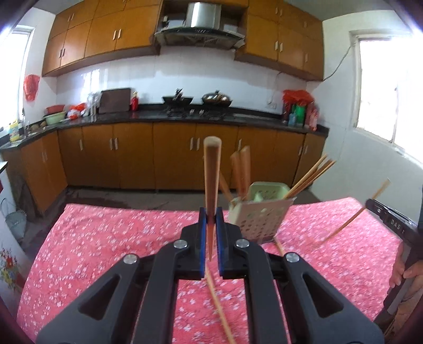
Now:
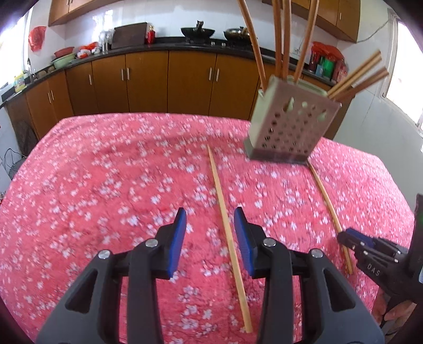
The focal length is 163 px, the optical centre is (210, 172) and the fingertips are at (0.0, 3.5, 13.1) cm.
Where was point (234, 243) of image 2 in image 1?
[221, 307]
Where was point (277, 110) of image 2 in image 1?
[243, 219]
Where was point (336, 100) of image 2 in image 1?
[292, 197]
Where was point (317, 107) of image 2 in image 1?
[275, 207]
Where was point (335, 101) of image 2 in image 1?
[291, 198]
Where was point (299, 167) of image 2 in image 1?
[267, 245]
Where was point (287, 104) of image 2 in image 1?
[250, 214]
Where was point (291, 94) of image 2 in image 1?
[252, 208]
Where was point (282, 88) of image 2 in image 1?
[245, 206]
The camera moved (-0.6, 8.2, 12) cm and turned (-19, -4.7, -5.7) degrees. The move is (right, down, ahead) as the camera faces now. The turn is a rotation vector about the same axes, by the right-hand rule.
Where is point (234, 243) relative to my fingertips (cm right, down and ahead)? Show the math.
Same point in image 1: (221, 307)
Lens distortion: too large to triangulate
Depth by eye ≈ 16.4 cm
Right of the camera ≈ 2.6 cm
Down from the camera ≈ 7.7 cm
From the fingertips = (right, down, depth) - fingertips = (2.6, 7.7, 16.4) - (0.0, 3.5, 13.1) = (2.6, 4.2, 3.3) cm
Would closing now pinch that exact spot? no
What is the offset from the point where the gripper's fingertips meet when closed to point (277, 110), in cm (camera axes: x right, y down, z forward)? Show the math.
Same point in image 1: (243, 219)
Lens distortion: too large to triangulate
Depth by eye ≈ 20.4 cm
Right of the camera ≈ 9.5 cm
Down from the camera ≈ -8.8 cm
From the fingertips = (right, down, depth) - fingertips = (9.5, -8.8, 20.4) - (0.0, 3.5, 13.1) = (9.5, -12.3, 7.3) cm
Would closing now pinch that exact spot? no
